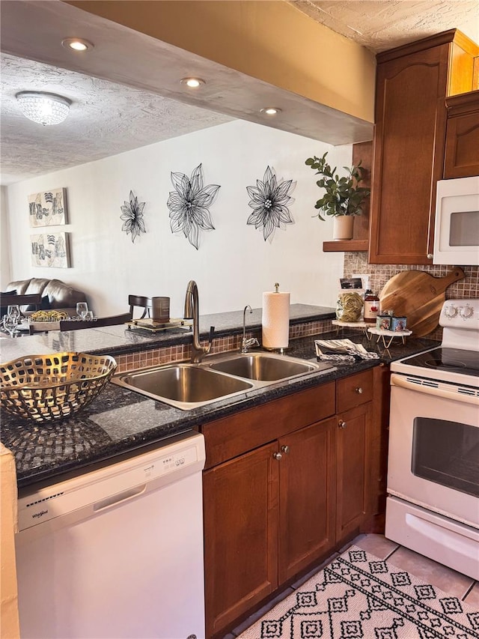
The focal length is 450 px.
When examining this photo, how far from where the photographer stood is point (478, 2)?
6.38 ft

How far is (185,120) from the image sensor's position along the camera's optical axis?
3643 mm

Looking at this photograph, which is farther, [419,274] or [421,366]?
[419,274]

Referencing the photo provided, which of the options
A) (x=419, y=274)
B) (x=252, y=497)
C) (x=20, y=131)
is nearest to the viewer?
(x=252, y=497)

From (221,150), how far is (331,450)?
2.71 meters

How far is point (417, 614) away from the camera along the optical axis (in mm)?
1784

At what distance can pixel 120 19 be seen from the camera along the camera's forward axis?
1.39 metres

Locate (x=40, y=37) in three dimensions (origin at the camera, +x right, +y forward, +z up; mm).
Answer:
(-648, 1458, 915)

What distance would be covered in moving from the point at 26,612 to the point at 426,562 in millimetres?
1770

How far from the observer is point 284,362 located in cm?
219

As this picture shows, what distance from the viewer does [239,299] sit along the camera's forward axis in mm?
3764

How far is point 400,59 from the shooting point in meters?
2.37

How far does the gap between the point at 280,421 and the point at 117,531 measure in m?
0.72

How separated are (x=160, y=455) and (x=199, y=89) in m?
1.54

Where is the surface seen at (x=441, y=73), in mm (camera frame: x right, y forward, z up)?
(1014, 2254, 1234)

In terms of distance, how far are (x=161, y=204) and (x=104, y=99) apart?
1297 millimetres

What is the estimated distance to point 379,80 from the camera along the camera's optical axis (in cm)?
245

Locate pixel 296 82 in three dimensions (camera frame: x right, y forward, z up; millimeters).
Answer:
(251, 1965, 1039)

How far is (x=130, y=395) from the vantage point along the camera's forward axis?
1.61 m

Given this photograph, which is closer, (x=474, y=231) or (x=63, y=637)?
(x=63, y=637)

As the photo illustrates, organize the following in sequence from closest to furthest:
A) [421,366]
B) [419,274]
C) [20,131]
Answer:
1. [421,366]
2. [419,274]
3. [20,131]

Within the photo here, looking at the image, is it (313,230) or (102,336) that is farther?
(313,230)

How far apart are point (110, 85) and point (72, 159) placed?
2716 millimetres
